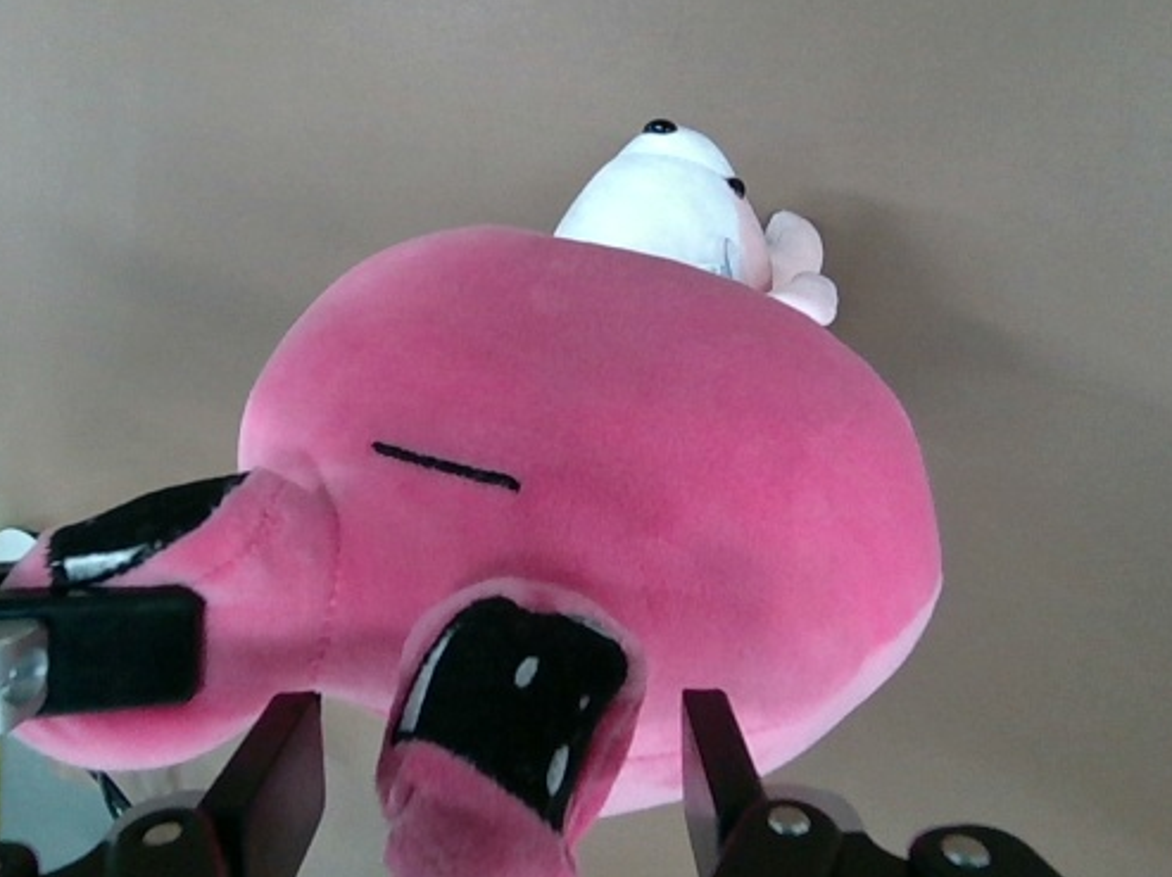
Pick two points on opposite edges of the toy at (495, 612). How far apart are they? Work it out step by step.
Physical span ≈ 12.8 cm
Edge pixels: (281, 345), (650, 804)
Span in the image = √((650 - 281)² + (804 - 345)²) = 589 px
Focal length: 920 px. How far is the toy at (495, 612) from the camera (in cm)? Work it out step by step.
Distance from the camera = focal length · physical span / span in the image = 920 · 12.8 / 589 = 20.0 cm
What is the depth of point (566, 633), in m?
0.17
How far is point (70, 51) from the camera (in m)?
0.78
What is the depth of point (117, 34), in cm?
75.2
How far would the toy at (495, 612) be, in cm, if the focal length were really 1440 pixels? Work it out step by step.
Distance from the camera = focal length · physical span / span in the image = 1440 · 12.8 / 589 = 31.3 cm
